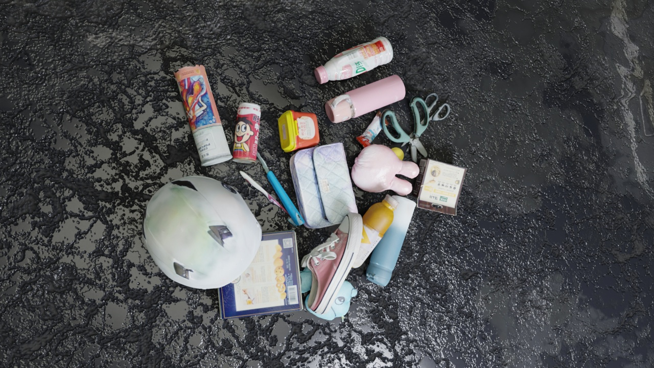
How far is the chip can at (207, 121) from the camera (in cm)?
104.4
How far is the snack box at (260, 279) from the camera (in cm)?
105.4
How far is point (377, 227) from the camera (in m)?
1.080
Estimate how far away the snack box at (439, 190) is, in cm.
119.5
